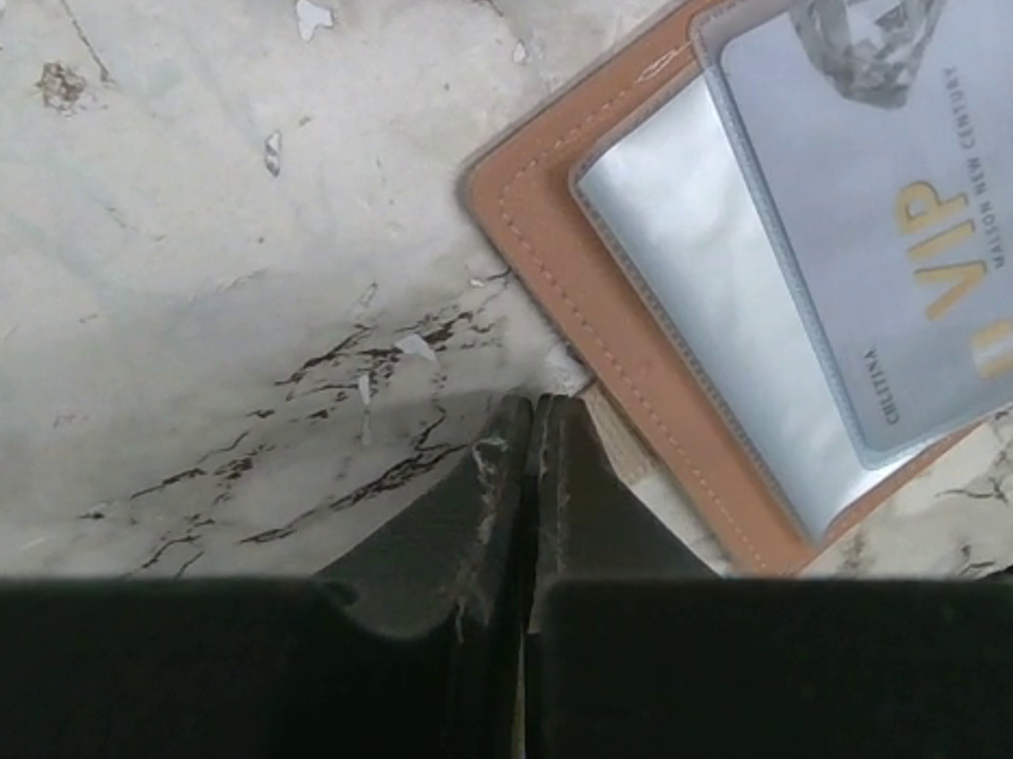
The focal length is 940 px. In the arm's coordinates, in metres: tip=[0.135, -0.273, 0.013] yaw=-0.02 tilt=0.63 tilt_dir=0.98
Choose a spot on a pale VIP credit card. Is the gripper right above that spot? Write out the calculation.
Pale VIP credit card: pixel (959, 263)
Where the gripper would land: (535, 405)
Offset right in the image ≈ 0.075 m
Offset up in the image ≈ 0.018 m
Image right, in the arm's axes = (cos(yaw), sin(yaw)) = (cos(-0.02), sin(-0.02)) = (1.000, -0.020)
Image up, in the arm's axes = (-sin(yaw), cos(yaw)) = (0.020, 1.000)
Move = offset right * image right + offset up * image up = 0.075 * (1.000, -0.020) + 0.018 * (0.020, 1.000) = (0.075, 0.016) m
Goal = tip + move = (0.135, -0.273) + (0.075, 0.016) = (0.210, -0.257) m
Length of the move = sqrt(0.075^2 + 0.016^2) = 0.077 m
Lined up (within 0.02 m)? 0.077 >= 0.02, so no
